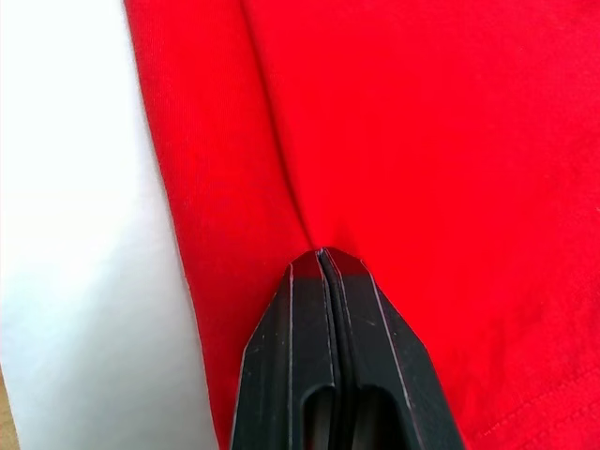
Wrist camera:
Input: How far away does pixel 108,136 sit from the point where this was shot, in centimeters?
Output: 10.7
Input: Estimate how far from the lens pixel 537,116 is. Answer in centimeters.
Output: 12.3
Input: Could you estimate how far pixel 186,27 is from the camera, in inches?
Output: 4.3
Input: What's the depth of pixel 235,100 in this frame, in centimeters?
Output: 10.6
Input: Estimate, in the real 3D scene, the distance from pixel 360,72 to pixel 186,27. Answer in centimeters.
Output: 5.4
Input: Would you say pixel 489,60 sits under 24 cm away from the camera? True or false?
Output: True
